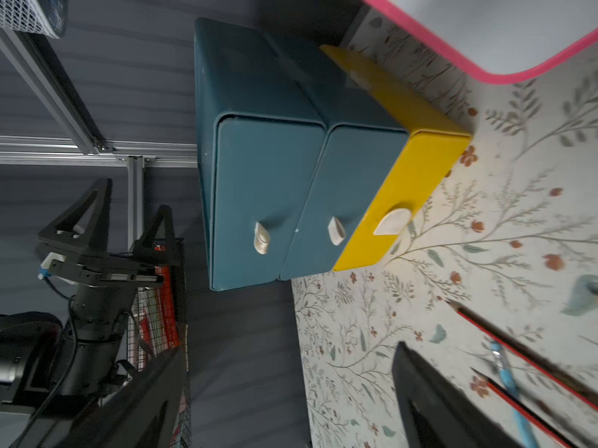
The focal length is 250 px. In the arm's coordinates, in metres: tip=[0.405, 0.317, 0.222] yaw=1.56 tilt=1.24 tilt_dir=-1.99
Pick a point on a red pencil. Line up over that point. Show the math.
Red pencil: pixel (564, 380)
Going straight down, the gripper lands at: (586, 294)
Error right in the picture ≈ -0.006 m
Error up in the picture ≈ -0.061 m
Picture right, in the arm's axes = (cos(yaw), sin(yaw)) = (cos(1.56), sin(1.56)) = (0.011, 1.000)
Picture up, in the arm's axes = (-sin(yaw), cos(yaw)) = (-1.000, 0.011)
Move = error right × picture right + error up × picture up = -0.006 × (0.011, 1.000) + (-0.061) × (-1.000, 0.011) = (0.061, -0.007) m
New position = tip + move = (0.405, 0.317) + (0.061, -0.007) = (0.466, 0.310) m
Distance to move = √(0.061² + (-0.007)²) = 0.061 m
Already lined up (within 0.02 m)? 0.061 ≥ 0.02, so no
